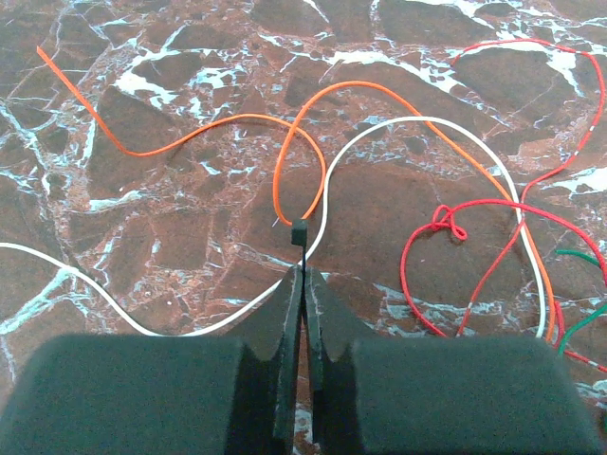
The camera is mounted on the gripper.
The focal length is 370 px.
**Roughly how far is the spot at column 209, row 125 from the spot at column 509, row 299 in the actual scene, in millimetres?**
approximately 188 mm

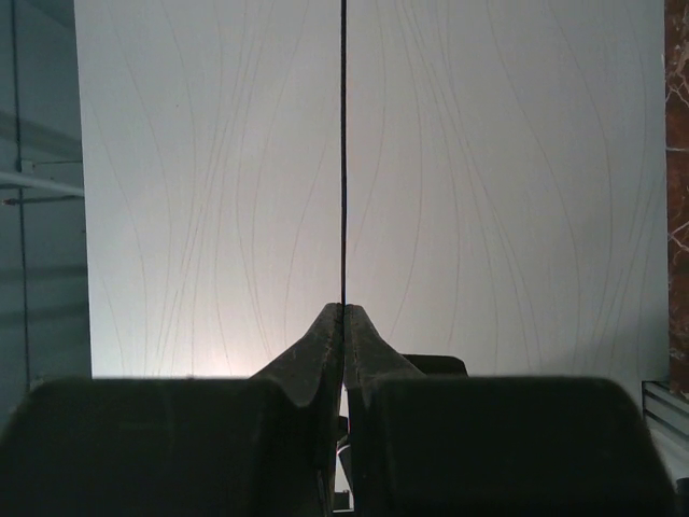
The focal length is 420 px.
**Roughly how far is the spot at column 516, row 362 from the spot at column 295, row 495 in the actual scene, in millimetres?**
approximately 673 mm

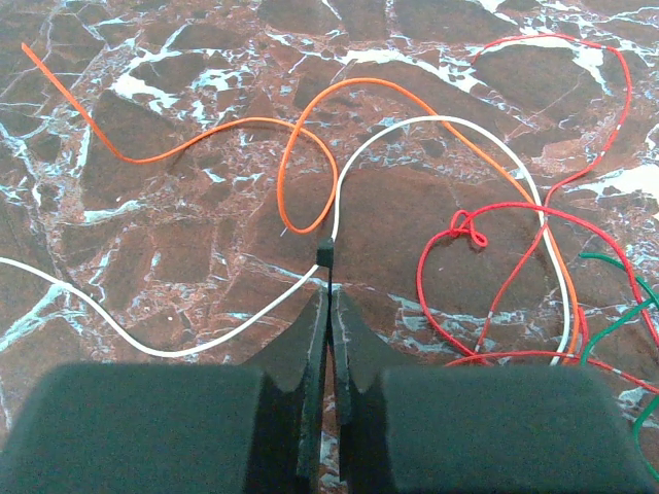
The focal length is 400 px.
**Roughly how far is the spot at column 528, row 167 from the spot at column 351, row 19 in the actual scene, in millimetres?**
approximately 161 mm

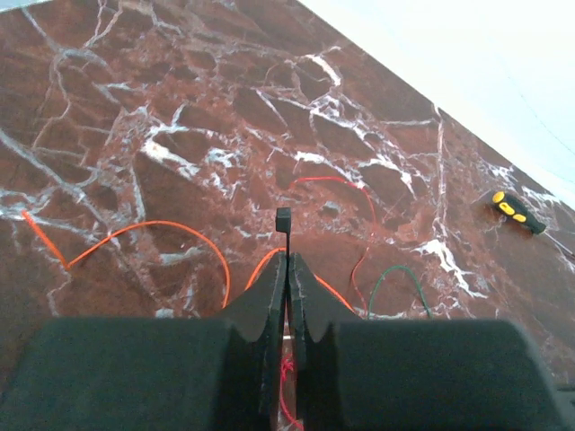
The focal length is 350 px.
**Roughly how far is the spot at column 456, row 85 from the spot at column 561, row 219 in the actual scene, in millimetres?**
approximately 265 mm

